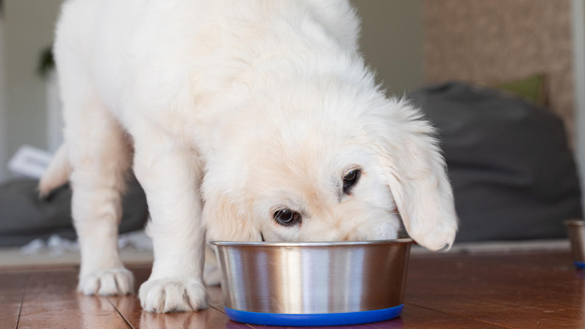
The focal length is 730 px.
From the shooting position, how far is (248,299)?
61.4 inches

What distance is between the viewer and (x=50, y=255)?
11.6 feet

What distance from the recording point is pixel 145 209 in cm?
408

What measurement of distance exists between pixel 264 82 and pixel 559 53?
4.77 meters

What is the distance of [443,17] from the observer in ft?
25.4

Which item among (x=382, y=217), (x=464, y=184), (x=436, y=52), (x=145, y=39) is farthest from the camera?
(x=436, y=52)

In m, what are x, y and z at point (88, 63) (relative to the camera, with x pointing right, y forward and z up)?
(-0.69, 2.48, 0.34)

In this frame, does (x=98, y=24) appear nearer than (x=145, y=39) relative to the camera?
No

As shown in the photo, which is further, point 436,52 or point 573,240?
point 436,52

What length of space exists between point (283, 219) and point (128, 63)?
0.68 m

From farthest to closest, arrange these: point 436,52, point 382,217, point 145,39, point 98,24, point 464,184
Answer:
point 436,52, point 464,184, point 98,24, point 145,39, point 382,217

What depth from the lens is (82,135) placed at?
2.53 meters

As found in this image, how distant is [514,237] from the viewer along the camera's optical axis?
13.0ft

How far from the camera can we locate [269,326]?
1561 mm

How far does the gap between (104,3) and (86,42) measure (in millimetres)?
168

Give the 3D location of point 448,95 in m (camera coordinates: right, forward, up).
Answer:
(0.90, 4.25, 0.40)

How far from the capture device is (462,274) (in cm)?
257

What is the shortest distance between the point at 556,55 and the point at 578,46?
280 mm

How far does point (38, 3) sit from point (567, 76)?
6.23m

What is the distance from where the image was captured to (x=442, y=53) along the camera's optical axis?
775 centimetres

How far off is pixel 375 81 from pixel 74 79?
1.21 metres

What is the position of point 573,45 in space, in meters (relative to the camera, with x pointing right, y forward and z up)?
(2.18, 5.69, 0.92)

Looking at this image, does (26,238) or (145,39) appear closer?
(145,39)
